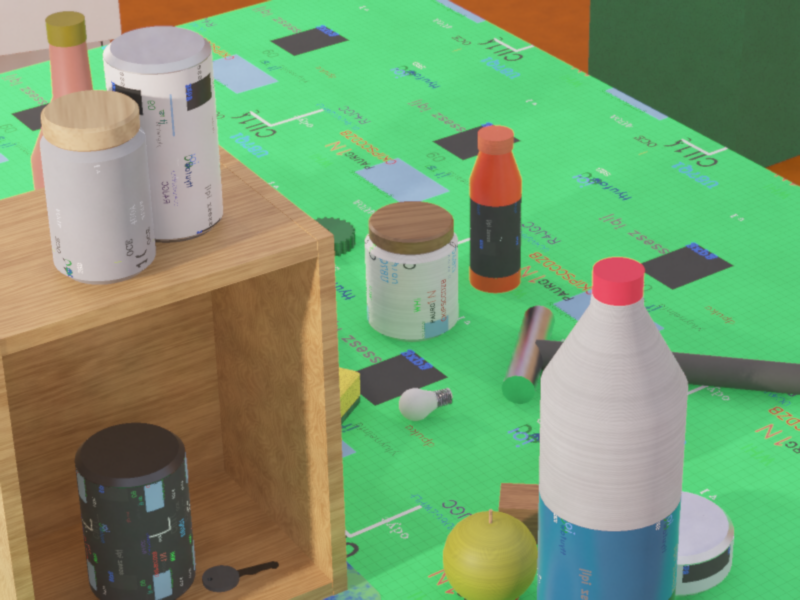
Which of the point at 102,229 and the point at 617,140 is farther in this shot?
the point at 617,140

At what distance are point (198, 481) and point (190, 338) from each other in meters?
0.123

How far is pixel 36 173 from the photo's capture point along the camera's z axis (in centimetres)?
162.9

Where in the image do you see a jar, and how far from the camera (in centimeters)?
(411, 271), 170.9 centimeters

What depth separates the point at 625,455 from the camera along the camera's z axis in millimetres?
1235

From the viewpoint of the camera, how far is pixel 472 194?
1781 millimetres

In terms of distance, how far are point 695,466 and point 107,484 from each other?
0.465m

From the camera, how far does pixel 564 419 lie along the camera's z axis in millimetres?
1239

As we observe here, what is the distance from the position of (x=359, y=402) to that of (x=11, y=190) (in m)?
0.509

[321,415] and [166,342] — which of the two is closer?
[321,415]

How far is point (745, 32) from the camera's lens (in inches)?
137.54

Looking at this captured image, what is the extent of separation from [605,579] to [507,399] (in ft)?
1.302

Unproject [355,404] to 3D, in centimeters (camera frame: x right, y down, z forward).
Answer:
(-3.5, 8.3, 166.1)

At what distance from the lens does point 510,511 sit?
1.495 m

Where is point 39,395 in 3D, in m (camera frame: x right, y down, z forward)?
(-0.250, 0.066, 1.453)

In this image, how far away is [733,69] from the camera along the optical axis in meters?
3.540

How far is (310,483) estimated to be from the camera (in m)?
1.439
